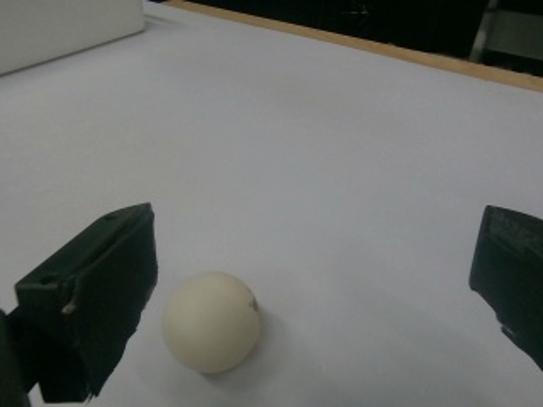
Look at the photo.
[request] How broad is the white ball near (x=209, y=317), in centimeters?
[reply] 3.9 cm
